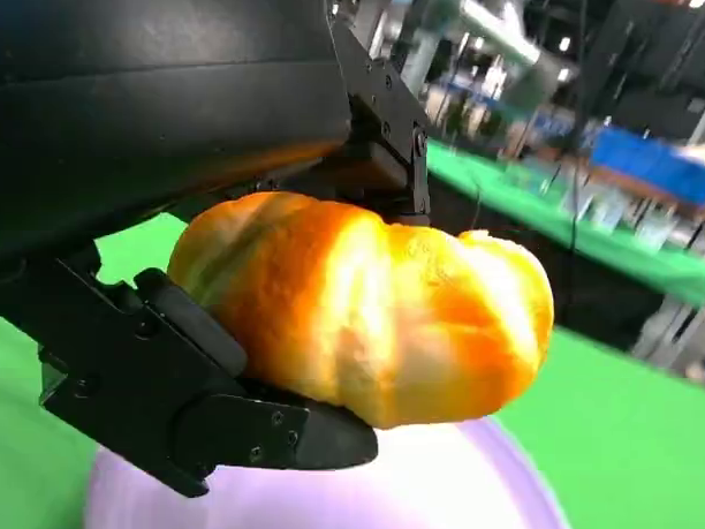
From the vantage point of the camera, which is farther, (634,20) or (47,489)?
(634,20)

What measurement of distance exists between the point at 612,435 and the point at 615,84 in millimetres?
2190

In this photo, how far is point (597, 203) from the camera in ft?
2.648

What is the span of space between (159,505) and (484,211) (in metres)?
0.753

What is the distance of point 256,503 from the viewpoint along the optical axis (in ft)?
0.605

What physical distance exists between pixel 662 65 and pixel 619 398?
2.107m

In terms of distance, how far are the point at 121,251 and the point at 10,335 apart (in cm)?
12.4

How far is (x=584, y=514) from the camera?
0.797ft

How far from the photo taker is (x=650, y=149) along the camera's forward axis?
829 mm

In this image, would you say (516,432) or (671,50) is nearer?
(516,432)

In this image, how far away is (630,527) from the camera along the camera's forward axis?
24.5 centimetres

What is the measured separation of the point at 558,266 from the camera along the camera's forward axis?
81.8 cm

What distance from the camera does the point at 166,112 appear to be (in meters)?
0.060

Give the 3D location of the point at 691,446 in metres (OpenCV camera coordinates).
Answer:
(0.274, 0.148, 0.356)

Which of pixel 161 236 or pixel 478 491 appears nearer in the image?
pixel 478 491

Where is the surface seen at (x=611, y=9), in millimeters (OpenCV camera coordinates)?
(1173, -1162, 2028)

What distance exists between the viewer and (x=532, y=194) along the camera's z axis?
91.2 cm
